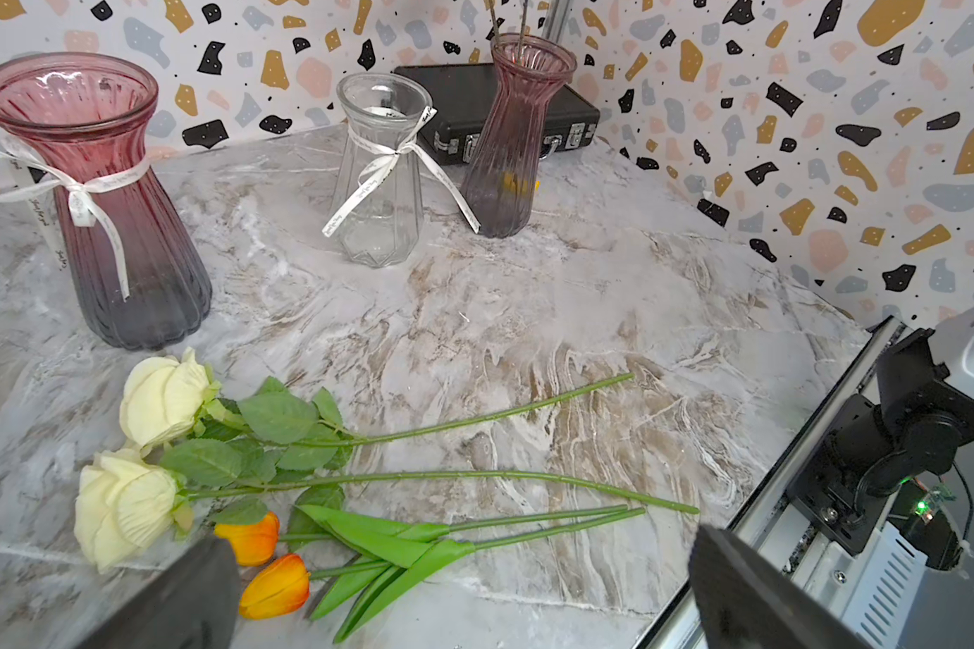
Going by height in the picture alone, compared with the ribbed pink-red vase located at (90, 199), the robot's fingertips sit lower.
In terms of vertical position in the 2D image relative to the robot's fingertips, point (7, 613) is further down.
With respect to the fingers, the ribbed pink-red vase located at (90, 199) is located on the left.
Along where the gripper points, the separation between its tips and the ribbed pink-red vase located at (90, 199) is 10 inches.
